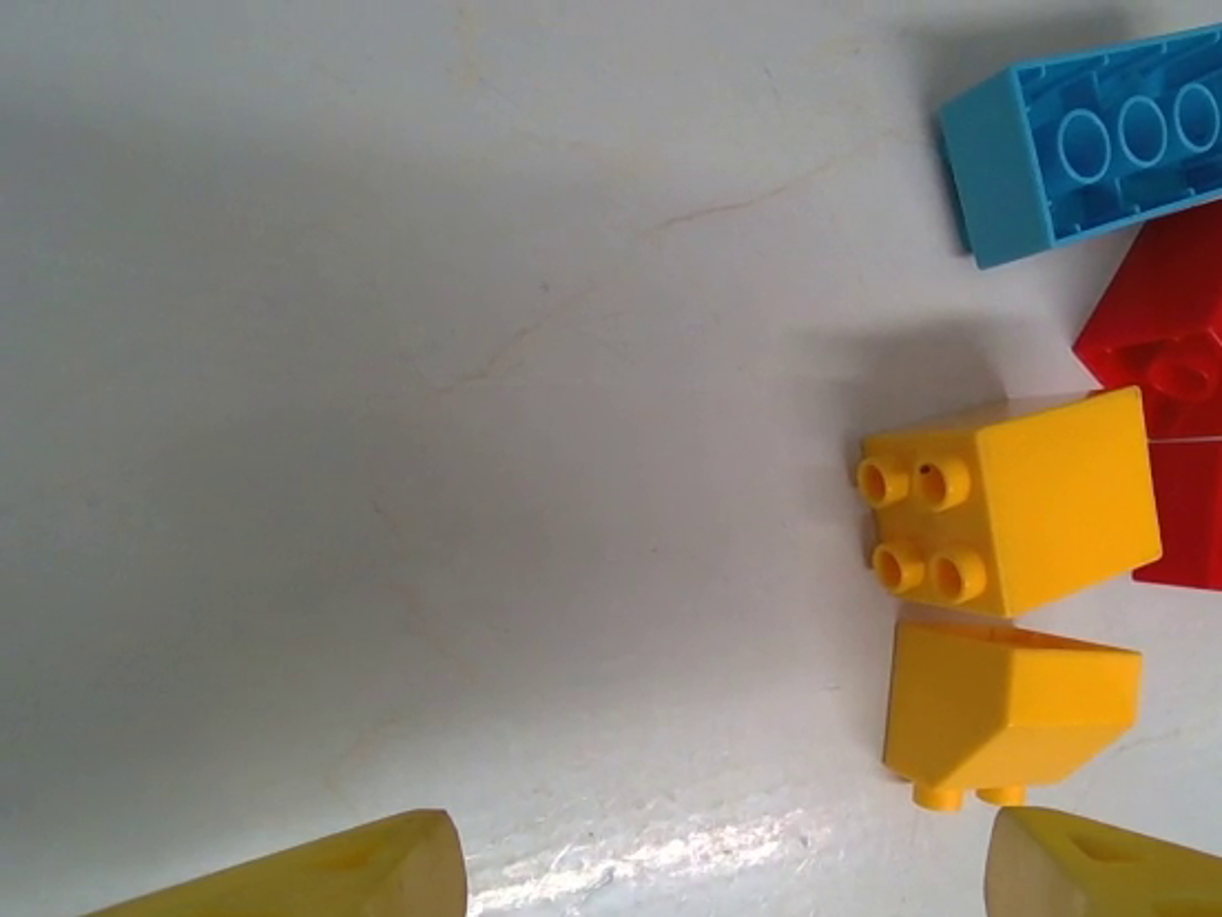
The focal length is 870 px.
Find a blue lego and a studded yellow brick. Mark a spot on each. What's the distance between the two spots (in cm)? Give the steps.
Blue lego: at (1079, 145), depth ≈ 15.9 cm
Studded yellow brick: at (1010, 508), depth ≈ 14.0 cm
Gap across the image ≈ 7.0 cm
Depth gap = 15.9 - 14.0 = 1.9 cm
Total distance = sqrt(gap across the image^2 + depth gap^2) = sqrt(7.0^2 + 1.9^2) = 7.3 cm
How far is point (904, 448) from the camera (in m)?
0.151
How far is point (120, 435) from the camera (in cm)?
11.4
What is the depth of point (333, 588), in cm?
12.6
